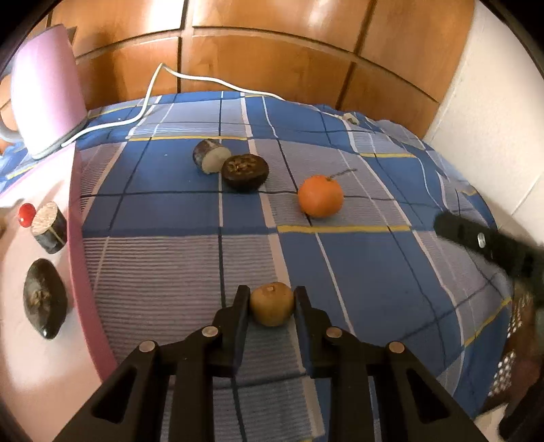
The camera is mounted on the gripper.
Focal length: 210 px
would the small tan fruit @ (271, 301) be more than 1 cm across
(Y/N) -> Y
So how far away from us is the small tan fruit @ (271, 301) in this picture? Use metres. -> About 0.103 m
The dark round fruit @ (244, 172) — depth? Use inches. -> About 6.9 in
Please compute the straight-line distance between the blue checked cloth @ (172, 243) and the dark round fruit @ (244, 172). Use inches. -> About 3.4 in
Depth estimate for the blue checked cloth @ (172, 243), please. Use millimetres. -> About 140 mm
